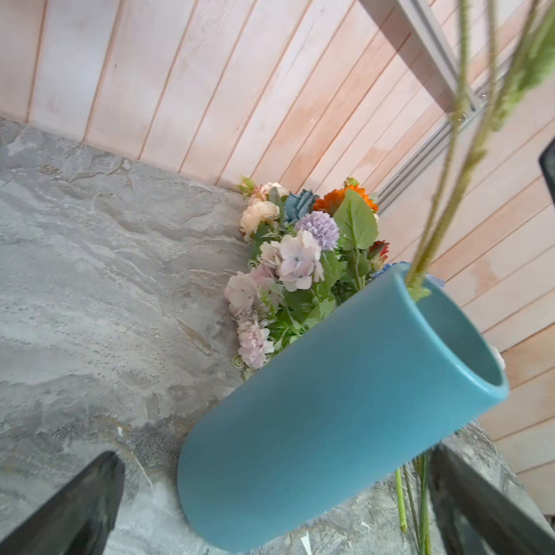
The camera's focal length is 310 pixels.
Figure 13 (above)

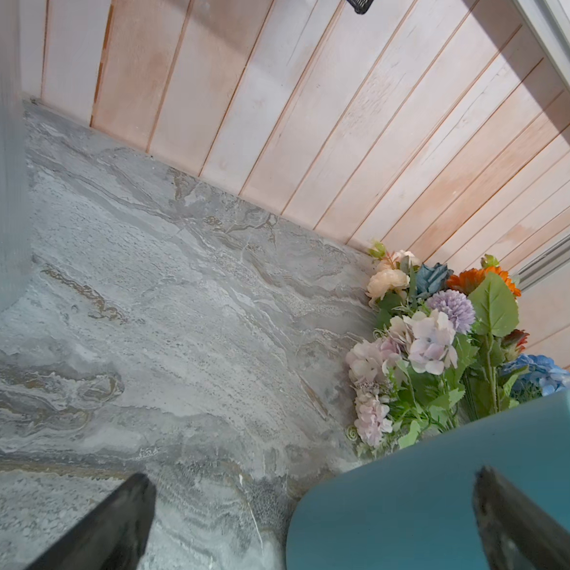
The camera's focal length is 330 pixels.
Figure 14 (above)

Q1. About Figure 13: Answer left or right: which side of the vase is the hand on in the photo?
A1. Left

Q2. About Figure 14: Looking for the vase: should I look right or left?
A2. Right

